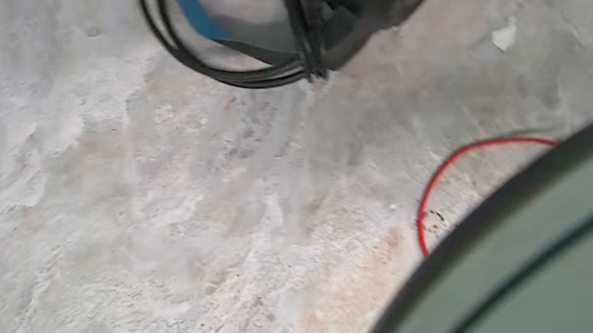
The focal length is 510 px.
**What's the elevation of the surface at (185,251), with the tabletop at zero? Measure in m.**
It's 0.00 metres up.

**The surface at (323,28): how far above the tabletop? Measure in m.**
Its height is 0.06 metres.

